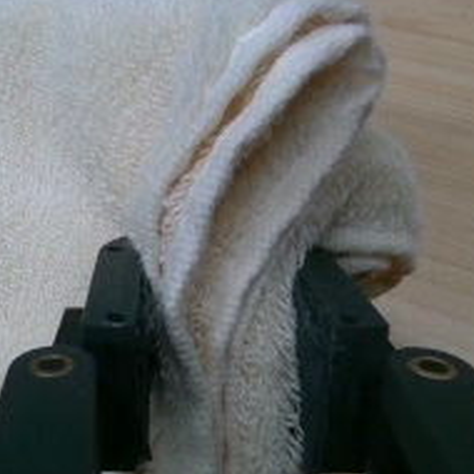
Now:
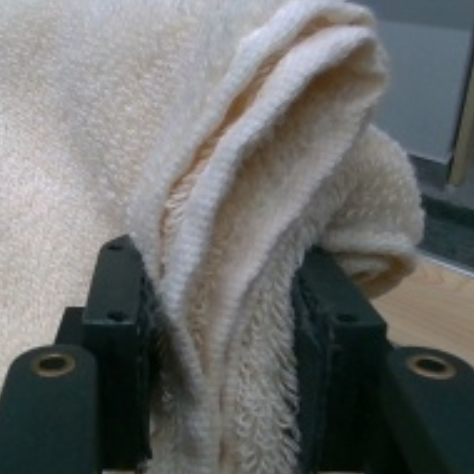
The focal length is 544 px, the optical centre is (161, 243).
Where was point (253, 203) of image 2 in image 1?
moved
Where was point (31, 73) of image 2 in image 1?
moved
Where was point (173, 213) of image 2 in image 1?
moved
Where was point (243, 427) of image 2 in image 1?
moved
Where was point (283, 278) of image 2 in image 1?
moved
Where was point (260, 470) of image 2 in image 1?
moved
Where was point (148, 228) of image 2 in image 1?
moved
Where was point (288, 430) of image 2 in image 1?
moved
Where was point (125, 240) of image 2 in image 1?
moved
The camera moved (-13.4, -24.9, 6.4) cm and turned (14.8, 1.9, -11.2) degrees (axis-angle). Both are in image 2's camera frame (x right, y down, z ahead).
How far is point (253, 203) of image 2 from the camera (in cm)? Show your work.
Match in image 1: it moved, so can't triangulate
Estimated depth ≈ 8.2 cm
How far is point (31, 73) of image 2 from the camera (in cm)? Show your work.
Match in image 1: it moved, so can't triangulate
Estimated depth ≈ 11.0 cm
